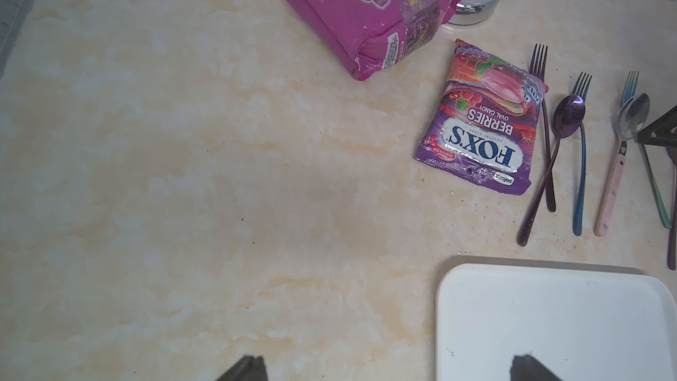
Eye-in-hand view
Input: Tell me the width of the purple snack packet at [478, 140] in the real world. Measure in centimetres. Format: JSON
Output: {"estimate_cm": 11.2}
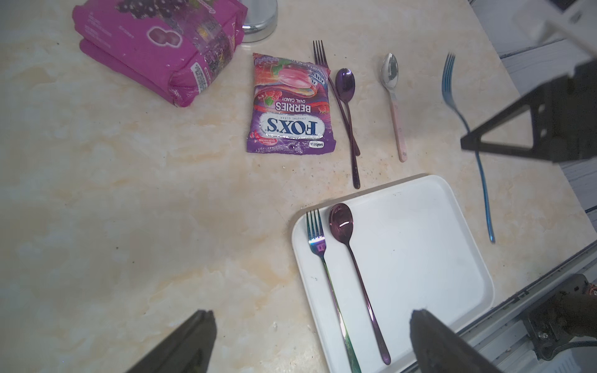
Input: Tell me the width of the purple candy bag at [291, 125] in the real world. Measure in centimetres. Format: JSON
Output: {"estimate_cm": 11.3}
